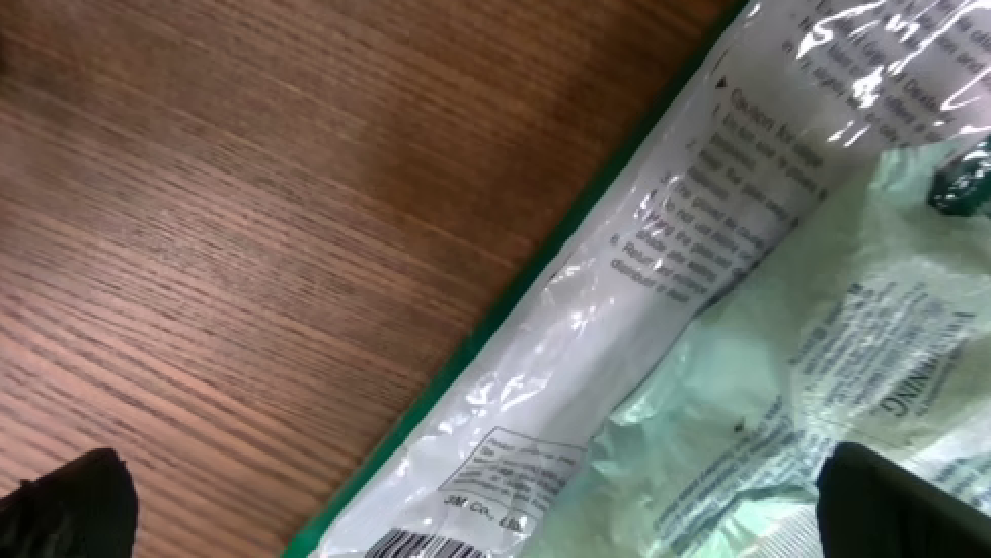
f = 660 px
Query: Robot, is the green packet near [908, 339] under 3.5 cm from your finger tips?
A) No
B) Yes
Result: A
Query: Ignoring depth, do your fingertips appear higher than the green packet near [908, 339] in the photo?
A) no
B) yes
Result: A
